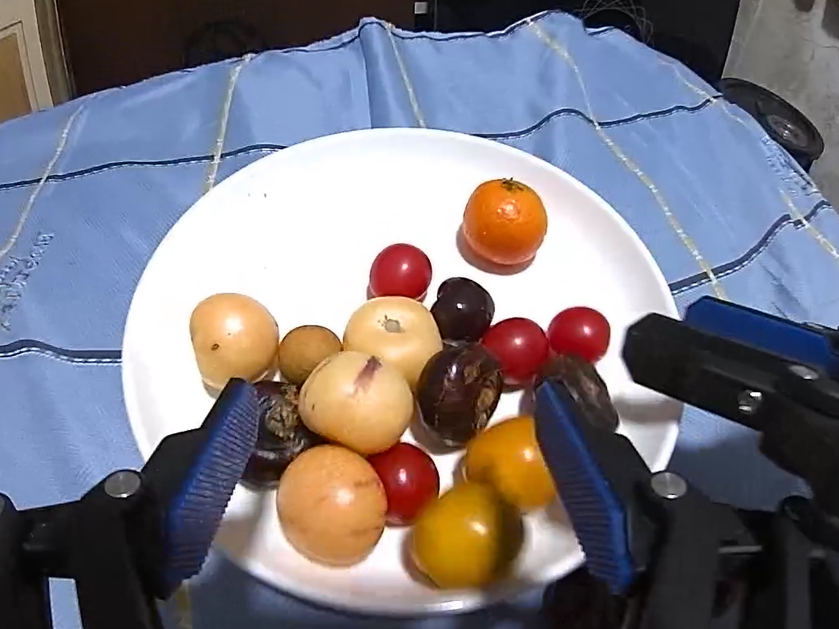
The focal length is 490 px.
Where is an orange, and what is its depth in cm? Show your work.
Pixel: (504, 221)
Edges: (493, 269), (515, 180)
Size in the image = √((515 - 493)² + (269 - 180)²) = 92 px
Real size ≈ 4.8 cm
Distance = focal length × real size / size in the image = 490 × 4.8 / 92 = 25.6 cm
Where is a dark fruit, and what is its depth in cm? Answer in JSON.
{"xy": [587, 606], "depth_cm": 13.5}
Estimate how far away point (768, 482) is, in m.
0.180
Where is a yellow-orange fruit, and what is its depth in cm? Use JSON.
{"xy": [467, 533], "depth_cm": 13.6}
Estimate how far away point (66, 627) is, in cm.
13.1
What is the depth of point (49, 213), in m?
0.295
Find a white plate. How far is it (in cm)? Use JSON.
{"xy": [320, 168], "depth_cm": 28.4}
